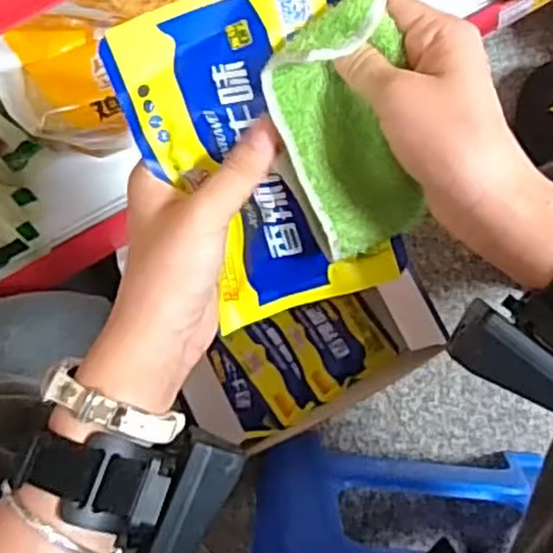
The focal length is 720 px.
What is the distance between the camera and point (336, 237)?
333 mm

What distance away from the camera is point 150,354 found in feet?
1.054

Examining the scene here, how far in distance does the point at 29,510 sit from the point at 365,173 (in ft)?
0.659

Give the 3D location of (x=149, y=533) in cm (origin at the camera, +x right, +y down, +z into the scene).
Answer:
(-5.5, 11.1, 34.4)

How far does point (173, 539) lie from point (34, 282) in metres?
0.418

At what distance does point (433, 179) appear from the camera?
28.9 centimetres

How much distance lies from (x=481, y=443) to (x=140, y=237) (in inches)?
21.95

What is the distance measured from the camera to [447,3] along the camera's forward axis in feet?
2.189

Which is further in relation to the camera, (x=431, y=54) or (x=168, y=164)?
(x=168, y=164)

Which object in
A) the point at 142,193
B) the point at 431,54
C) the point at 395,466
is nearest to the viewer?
the point at 431,54

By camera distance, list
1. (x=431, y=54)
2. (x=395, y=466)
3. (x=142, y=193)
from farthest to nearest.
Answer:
(x=395, y=466) > (x=142, y=193) > (x=431, y=54)

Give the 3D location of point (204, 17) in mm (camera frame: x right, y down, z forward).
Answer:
(-33, -120, 322)

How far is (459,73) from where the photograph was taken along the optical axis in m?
0.288

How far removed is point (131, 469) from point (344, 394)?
0.433 metres

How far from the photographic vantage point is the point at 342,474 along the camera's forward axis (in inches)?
26.78

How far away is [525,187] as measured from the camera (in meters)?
0.278

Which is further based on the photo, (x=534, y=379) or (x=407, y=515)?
(x=407, y=515)

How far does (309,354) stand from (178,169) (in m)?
0.427

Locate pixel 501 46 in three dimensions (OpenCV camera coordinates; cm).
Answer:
(25.6, -26.1, 76.8)

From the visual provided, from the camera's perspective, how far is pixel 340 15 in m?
0.306

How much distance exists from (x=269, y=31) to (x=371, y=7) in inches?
1.87

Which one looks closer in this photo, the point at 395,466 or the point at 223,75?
the point at 223,75

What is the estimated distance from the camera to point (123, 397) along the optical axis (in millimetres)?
320
